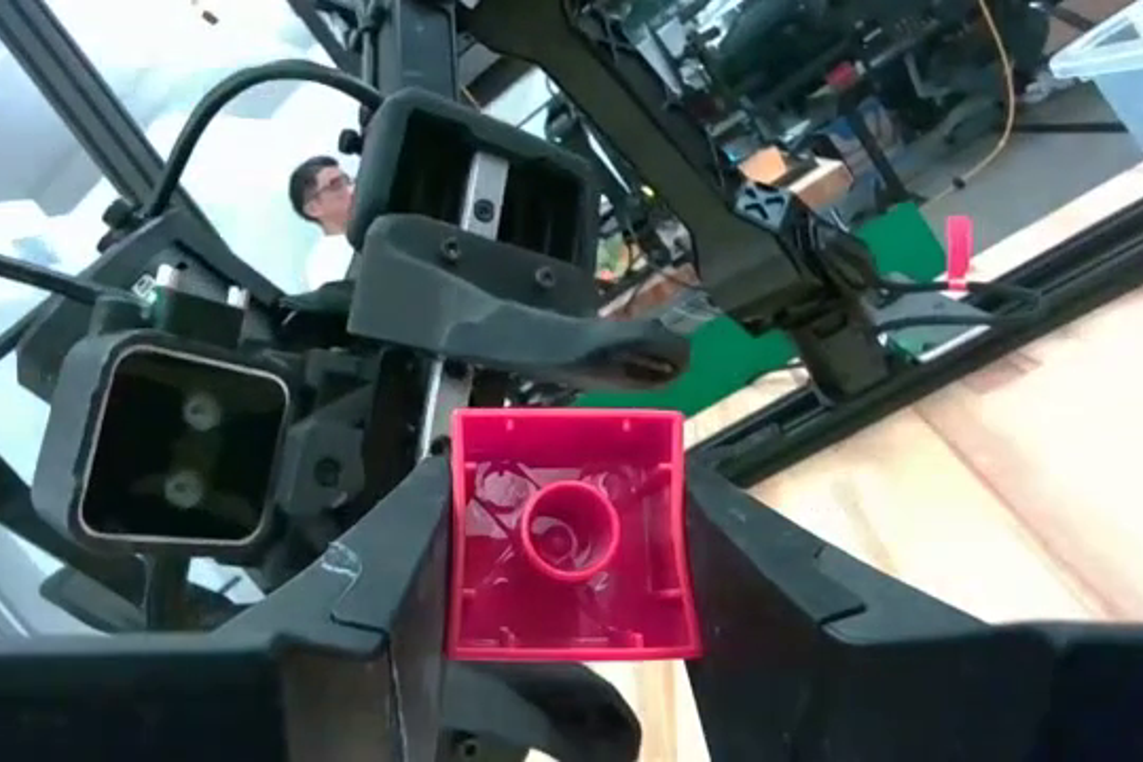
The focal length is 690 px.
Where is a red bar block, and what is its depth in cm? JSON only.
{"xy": [572, 578], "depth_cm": 8.8}
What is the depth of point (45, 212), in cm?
319.6
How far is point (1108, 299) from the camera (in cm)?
42.3
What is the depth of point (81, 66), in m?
0.509
